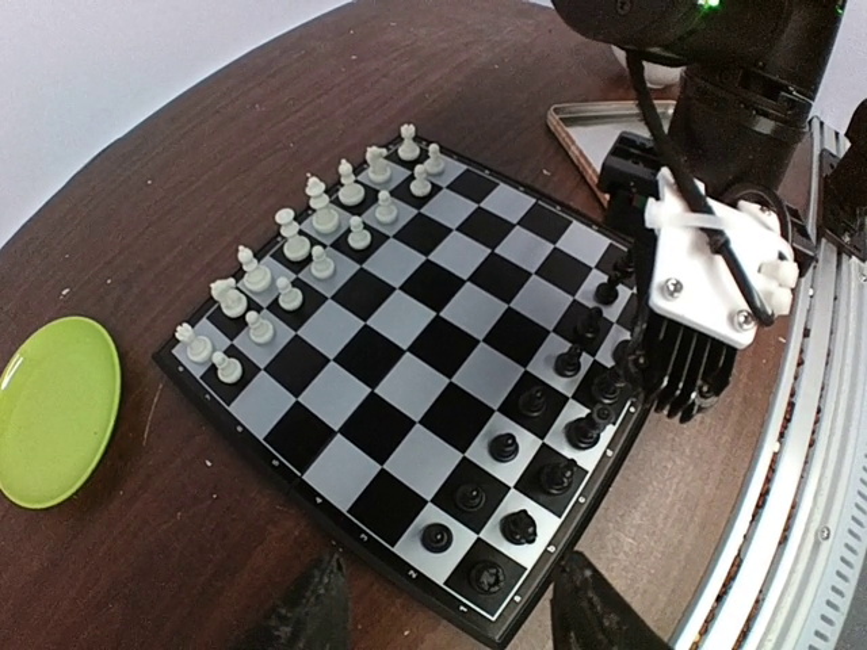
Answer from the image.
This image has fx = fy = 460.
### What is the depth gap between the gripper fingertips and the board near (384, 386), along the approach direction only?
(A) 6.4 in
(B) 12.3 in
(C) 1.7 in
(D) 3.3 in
A

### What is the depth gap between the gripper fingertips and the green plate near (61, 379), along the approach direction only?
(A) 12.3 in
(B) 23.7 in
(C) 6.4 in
C

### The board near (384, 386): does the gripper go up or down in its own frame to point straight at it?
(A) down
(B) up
A

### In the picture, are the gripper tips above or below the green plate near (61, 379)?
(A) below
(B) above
A

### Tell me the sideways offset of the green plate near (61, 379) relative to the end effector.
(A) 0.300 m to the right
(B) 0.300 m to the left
B

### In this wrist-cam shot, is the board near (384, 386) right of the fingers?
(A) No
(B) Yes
A

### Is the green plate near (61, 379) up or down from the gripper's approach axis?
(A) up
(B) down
B

